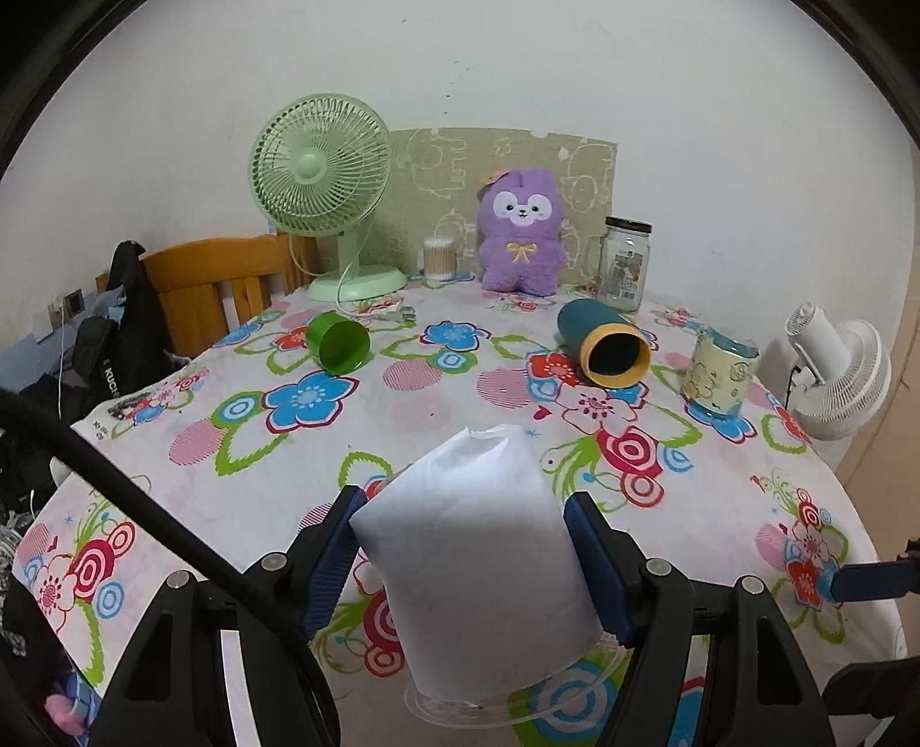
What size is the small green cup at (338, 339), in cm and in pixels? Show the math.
Real size ~ 5.0 cm
Edge pixels: (318, 360), (357, 321)
Apparent size = sqrt((357 - 318)**2 + (360 - 321)**2) = 55 px
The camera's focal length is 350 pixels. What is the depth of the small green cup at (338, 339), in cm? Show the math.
Depth = focal length * real size / apparent size = 350 * 5.0 / 55 = 31.8 cm
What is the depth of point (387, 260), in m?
0.642
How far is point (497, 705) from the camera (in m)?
0.101
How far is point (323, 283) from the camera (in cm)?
53.3
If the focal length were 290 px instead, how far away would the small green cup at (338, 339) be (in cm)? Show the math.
Depth = focal length * real size / apparent size = 290 * 5.0 / 55 = 26.4 cm
